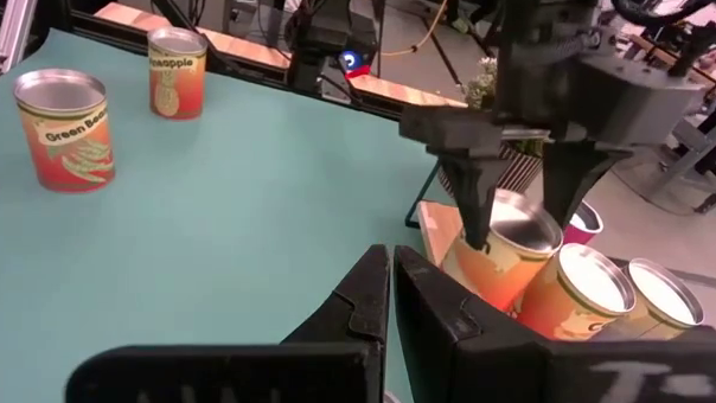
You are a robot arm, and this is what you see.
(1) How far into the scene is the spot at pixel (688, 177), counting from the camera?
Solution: about 9.1 feet
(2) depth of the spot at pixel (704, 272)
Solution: about 6.8 feet
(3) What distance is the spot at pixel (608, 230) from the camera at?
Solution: about 6.9 feet
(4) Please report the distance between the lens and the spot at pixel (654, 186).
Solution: about 9.0 feet
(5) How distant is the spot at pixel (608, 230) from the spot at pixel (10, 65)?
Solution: about 8.1 feet
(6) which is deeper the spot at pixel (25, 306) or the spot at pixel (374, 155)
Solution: the spot at pixel (374, 155)
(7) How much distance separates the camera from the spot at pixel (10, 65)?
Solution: about 1.6 feet
